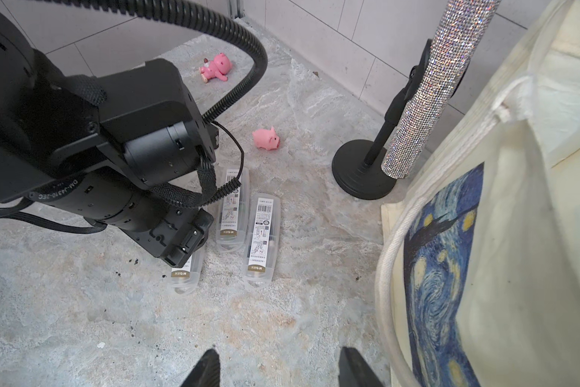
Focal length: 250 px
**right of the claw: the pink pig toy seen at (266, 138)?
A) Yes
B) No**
B) No

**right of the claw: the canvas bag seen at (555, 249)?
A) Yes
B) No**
A) Yes

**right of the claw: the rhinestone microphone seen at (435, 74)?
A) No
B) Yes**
B) Yes

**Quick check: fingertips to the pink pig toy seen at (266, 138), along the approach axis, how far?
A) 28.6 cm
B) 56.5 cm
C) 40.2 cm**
C) 40.2 cm

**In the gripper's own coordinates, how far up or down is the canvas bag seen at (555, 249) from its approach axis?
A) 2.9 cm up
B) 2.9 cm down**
A) 2.9 cm up

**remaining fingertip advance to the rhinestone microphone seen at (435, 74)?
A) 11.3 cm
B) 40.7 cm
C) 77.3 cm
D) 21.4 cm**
D) 21.4 cm

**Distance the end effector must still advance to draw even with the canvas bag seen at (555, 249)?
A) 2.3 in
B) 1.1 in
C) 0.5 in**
B) 1.1 in

